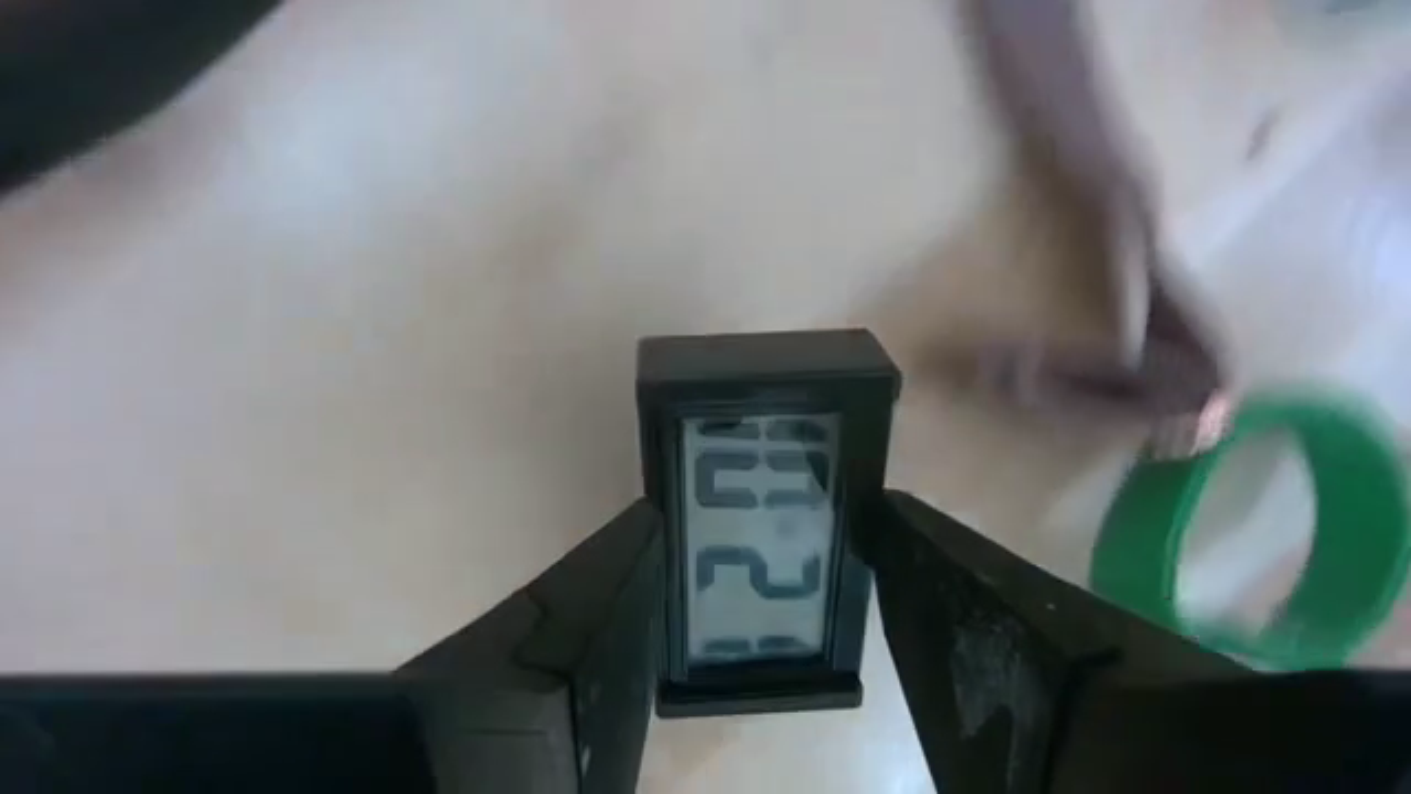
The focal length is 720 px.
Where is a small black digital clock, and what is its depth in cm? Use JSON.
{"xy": [761, 404], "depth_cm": 9.5}
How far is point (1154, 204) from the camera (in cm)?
14.9
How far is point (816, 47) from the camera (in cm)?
12.5
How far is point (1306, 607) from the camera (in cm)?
14.8
